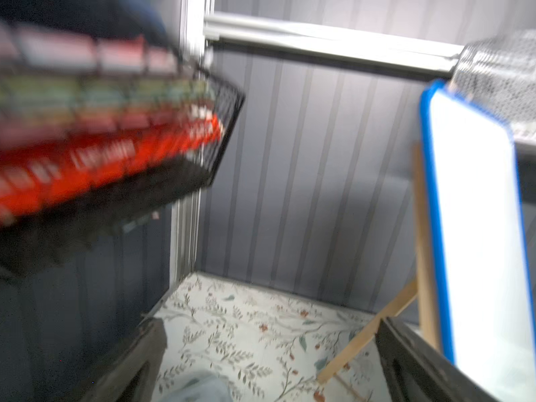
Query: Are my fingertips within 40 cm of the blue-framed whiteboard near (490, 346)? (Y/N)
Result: Y.
